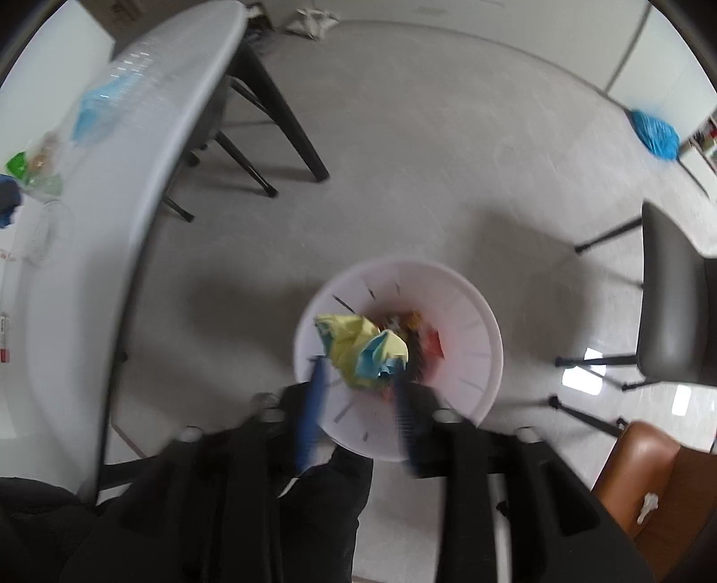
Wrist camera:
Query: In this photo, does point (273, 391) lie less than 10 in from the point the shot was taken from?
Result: nope
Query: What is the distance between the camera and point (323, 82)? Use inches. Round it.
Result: 42 in
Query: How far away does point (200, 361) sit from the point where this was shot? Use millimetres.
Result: 925 mm
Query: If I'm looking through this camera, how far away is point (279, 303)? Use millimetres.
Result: 908 mm
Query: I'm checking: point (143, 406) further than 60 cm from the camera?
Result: yep
